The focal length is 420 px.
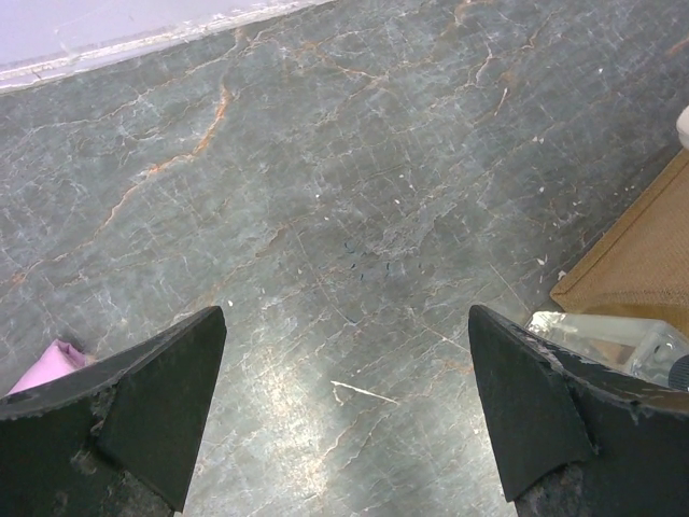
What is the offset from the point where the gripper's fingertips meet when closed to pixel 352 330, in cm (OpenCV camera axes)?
(0.4, 5.1, 25.7)

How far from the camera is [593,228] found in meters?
0.433

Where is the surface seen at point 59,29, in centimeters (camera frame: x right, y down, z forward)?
(-25.9, -20.3, 36.9)

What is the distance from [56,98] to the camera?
1.336 feet

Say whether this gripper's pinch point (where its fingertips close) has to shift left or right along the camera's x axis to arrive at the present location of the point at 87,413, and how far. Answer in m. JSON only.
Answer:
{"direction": "left", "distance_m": 0.043}

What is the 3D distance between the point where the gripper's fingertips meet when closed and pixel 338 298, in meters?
0.260

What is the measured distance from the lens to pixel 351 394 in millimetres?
400

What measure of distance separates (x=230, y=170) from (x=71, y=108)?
168 millimetres

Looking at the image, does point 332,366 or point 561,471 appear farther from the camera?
point 332,366

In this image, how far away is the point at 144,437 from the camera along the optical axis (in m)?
0.091

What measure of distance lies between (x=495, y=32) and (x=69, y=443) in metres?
0.505

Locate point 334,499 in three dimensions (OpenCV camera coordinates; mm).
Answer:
(-16, 226, 391)

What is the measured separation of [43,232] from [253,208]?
19.9 cm

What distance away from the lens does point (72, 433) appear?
6.8 centimetres

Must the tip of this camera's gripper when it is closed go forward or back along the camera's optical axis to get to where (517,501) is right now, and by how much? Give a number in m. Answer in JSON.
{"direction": "back", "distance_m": 0.042}

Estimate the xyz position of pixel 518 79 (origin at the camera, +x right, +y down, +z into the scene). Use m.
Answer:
(0.177, -0.189, 0.441)

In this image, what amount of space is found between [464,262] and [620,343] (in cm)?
16.2

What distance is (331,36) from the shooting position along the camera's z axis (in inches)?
16.98

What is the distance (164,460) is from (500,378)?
8.9 cm

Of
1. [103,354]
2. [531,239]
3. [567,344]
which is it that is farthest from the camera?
[531,239]

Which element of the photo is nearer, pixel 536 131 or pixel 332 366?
pixel 332 366

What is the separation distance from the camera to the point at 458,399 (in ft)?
1.334

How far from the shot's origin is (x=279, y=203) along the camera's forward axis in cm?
41.3

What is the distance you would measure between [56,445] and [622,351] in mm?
313

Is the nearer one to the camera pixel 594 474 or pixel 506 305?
pixel 594 474

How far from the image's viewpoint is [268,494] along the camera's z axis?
0.387 metres

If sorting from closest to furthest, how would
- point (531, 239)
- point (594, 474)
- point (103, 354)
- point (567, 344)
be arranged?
point (594, 474), point (567, 344), point (103, 354), point (531, 239)
